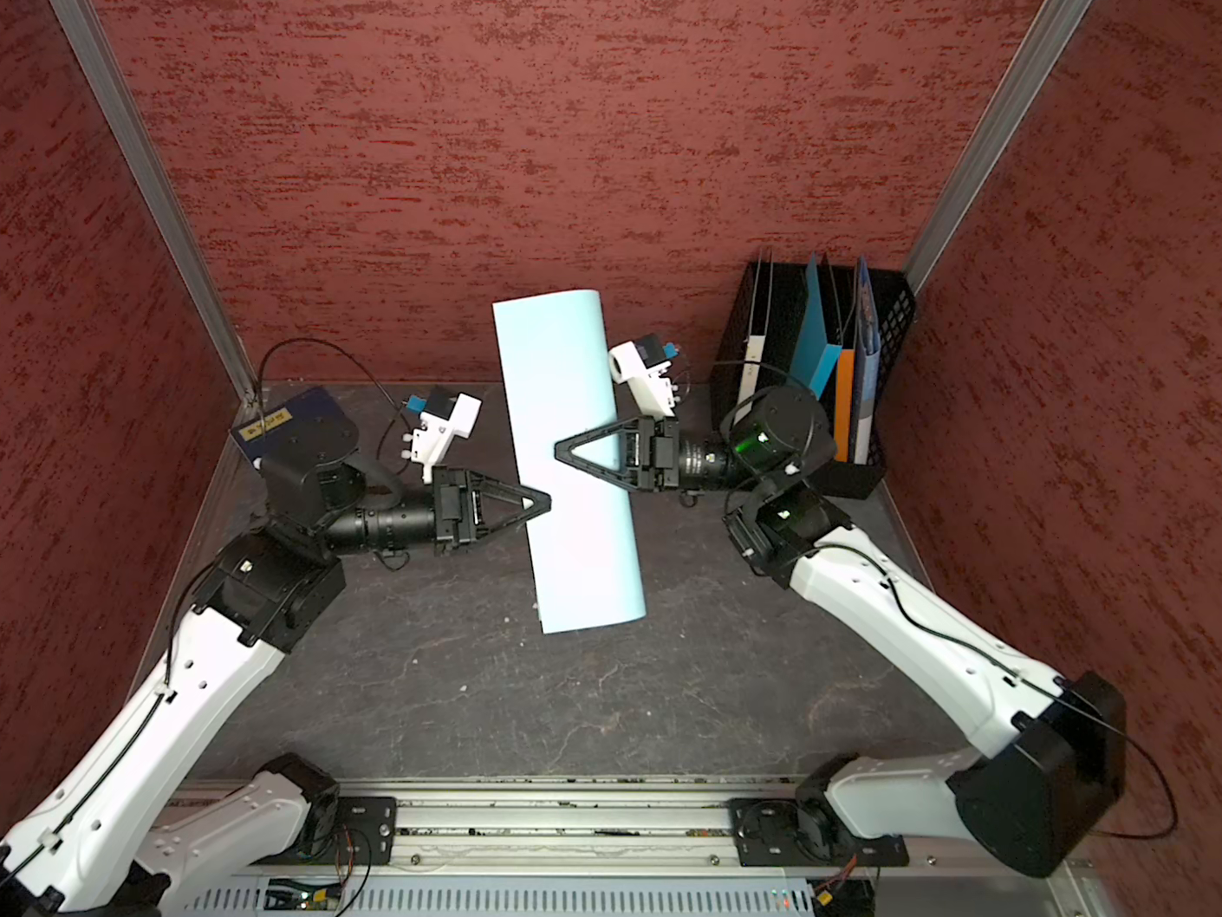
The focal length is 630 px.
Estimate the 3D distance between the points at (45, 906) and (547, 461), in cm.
43.6
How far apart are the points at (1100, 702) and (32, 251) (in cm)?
106.4
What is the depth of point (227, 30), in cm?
78.8
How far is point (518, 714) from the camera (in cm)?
84.4
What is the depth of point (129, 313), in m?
0.90
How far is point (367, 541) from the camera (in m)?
0.51
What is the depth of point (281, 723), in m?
0.84
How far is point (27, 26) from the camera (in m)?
0.71
